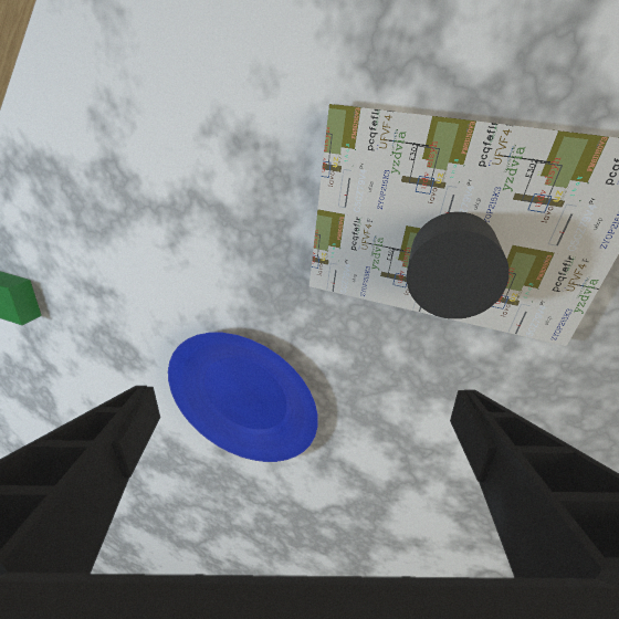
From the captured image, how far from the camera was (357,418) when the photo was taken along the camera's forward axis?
355mm

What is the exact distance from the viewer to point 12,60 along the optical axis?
3.799ft

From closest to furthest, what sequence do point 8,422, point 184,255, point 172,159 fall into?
point 172,159
point 184,255
point 8,422

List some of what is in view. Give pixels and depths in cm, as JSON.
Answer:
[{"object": "book", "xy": [485, 178], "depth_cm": 21.6}, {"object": "block", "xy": [18, 300], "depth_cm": 40.0}, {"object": "cylinder", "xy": [457, 266], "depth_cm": 20.3}, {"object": "plate", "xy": [242, 397], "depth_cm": 38.5}]

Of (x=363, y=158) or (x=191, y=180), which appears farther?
(x=191, y=180)

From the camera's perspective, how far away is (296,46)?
0.226 meters

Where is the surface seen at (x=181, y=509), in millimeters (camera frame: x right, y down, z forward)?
(-193, 302, 548)

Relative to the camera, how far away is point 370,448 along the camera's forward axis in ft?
1.208

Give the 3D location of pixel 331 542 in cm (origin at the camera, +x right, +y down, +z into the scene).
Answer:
(2.8, 30.1, 46.8)

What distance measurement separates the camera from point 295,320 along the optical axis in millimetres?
323

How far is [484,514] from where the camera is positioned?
1.190ft

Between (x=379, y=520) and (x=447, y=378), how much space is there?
220mm

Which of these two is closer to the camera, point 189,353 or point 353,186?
point 353,186

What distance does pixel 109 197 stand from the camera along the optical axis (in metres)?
0.322

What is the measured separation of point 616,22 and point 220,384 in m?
0.391

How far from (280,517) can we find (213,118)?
467 millimetres

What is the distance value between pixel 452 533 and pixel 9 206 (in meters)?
0.573

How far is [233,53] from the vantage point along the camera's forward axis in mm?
239
